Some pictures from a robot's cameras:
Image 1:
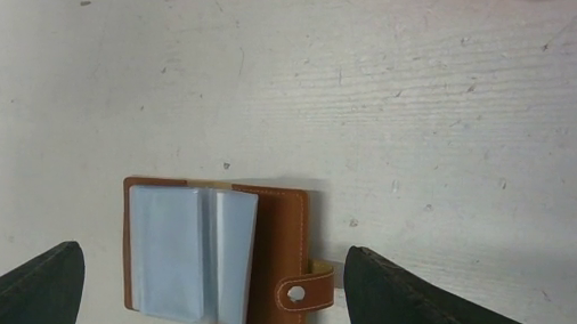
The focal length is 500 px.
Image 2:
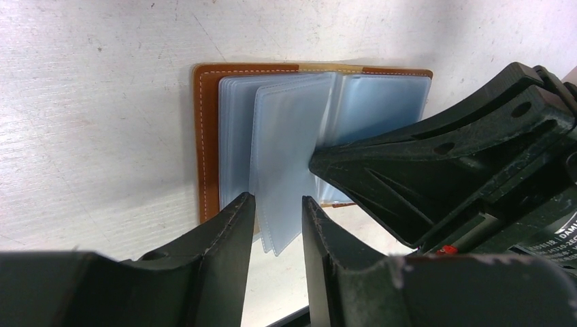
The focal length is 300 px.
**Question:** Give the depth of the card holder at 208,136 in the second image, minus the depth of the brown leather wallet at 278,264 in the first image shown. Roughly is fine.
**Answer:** -6 inches

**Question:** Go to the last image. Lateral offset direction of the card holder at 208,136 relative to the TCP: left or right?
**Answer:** left

